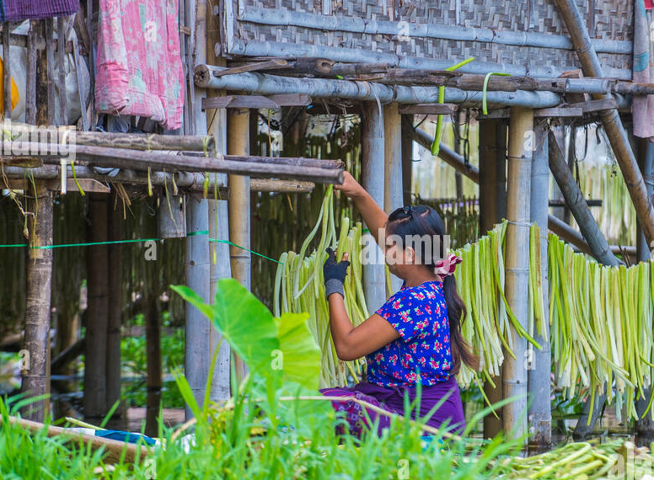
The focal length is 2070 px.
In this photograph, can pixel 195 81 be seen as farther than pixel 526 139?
No

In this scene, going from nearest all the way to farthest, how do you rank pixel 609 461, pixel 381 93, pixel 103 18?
pixel 609 461, pixel 103 18, pixel 381 93

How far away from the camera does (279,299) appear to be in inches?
424

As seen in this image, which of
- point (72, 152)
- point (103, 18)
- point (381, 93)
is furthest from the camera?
point (381, 93)

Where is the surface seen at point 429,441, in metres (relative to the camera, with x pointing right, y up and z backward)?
(0.26, -0.51, -5.23)

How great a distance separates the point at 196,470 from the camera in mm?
4827

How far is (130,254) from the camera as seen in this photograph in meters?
15.9

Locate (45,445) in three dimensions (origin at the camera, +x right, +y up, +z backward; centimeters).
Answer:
(-73, -54, -538)

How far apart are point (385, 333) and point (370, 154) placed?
13.6ft

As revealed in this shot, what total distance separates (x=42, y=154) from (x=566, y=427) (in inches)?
342

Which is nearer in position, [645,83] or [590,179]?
[645,83]

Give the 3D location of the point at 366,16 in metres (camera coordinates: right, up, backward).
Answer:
(0.20, 1.16, -10.77)

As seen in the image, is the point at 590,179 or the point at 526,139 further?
the point at 590,179

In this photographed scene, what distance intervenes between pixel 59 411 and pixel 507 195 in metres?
6.09

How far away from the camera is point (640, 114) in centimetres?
1233

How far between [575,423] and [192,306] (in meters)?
5.98

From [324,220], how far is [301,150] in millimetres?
3462

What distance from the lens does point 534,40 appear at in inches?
465

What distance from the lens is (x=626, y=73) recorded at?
1258 cm

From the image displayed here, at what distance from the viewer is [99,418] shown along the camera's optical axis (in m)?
15.7

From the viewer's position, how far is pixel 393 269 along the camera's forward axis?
7.22 metres

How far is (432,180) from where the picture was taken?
862 inches

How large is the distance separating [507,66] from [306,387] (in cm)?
632
